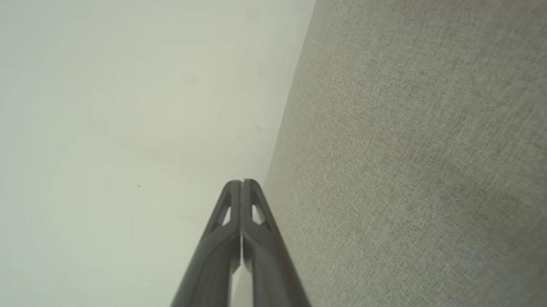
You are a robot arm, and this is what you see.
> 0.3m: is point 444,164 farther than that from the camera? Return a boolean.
false
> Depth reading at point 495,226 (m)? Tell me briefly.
Close to 0.145m.
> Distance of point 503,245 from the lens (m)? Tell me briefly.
Looks like 0.140m.
